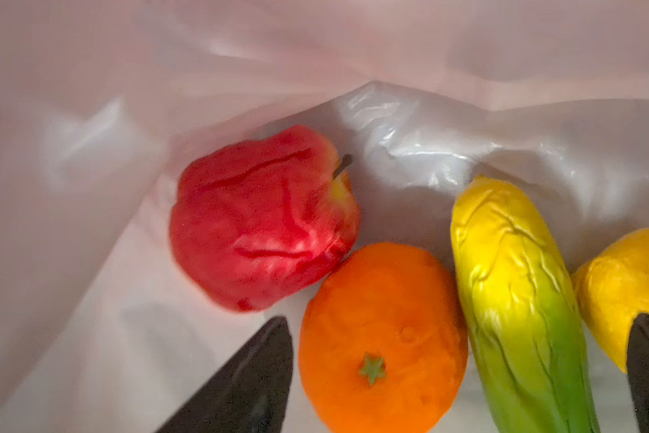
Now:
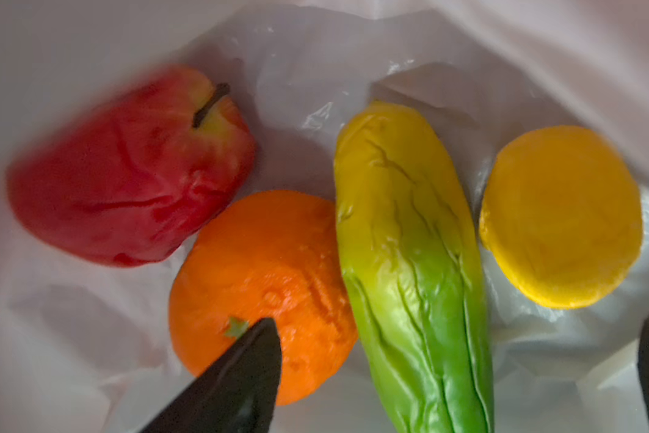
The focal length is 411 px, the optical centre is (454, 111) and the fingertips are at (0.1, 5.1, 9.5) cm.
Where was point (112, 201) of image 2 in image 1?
[269, 249]
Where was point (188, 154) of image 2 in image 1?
[335, 215]
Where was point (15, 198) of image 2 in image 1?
[182, 233]
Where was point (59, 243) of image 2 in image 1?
[205, 283]
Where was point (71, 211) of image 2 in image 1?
[232, 254]
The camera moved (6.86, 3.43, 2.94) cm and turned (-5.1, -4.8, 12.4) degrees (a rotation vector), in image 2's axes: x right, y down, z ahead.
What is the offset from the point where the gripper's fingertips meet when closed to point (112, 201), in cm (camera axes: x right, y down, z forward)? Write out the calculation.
Same point in image 1: (269, 249)
Lens distortion: small
Corrected for the turn = (269, 249) rotated by (5.1, 4.8, -12.4) degrees = (341, 237)
Disparity in x = 341 - 112 = 229 px
Pixels from centre = 341 - 454 = -113 px
Depth = (focal length * move right - pixels from centre * move ahead) / disparity = (411 * 6.86 - (-113) * 2.94) / 229 = (2819.46 - (-332.22)) / 229 = 3151.68 / 229 = 13.8 cm
Right of the camera: about -11.5 cm
Down from the camera: about 2.8 cm
From the fingertips = (right, down, depth) - fingertips = (-11.5, 2.8, 13.8) - (0.1, 5.1, 9.5) = (-11.6, -2.3, 4.3) cm
Would closing now pinch that exact spot? no
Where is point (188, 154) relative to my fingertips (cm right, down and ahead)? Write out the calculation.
Same point in image 1: (335, 215)
Lens distortion: small
Corrected for the turn = (335, 215) rotated by (5.1, 4.8, -12.4) degrees = (393, 194)
Disparity in x = 393 - 188 = 205 px
Pixels from centre = 393 - 454 = -61 px
Depth = (focal length * move right - pixels from centre * move ahead) / disparity = (411 * 6.86 - (-61) * 2.94) / 205 = (2819.46 - (-179.34)) / 205 = 2998.8 / 205 = 14.6 cm
Right of the camera = (x - centre x) * depth / focal length = (188 - 454) * 14.6 / 411 = -9.4 cm
Down from the camera = (y - centre y) * depth / focal length = (154 - 111) * 14.6 / 411 = 1.5 cm
From the fingertips = (right, down, depth) - fingertips = (-9.4, 1.5, 14.6) - (0.1, 5.1, 9.5) = (-9.5, -3.6, 5.1) cm
Would closing now pinch that exact spot? no
